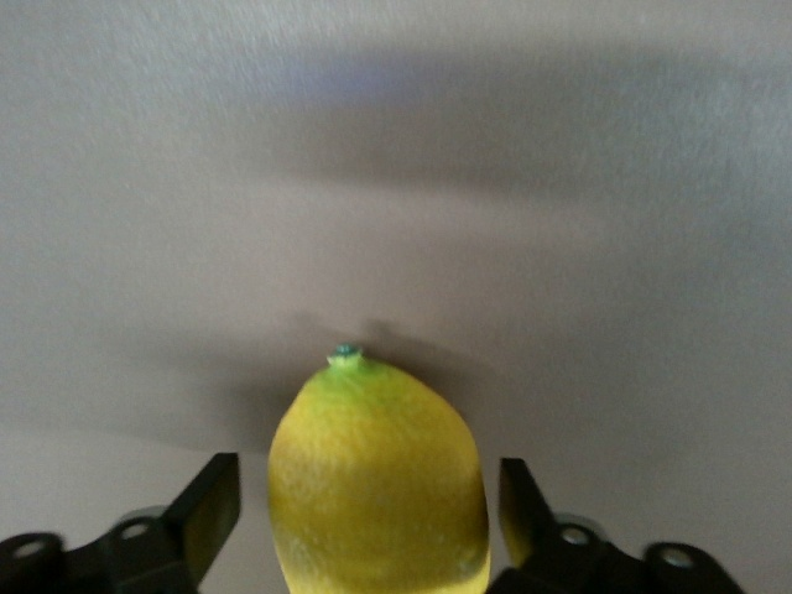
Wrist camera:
The TCP must translate sideways to align with the lemon at (371,470), by 0.4cm to the right.
Along the camera's viewing axis, the lemon at (371,470) is 11.2cm out.
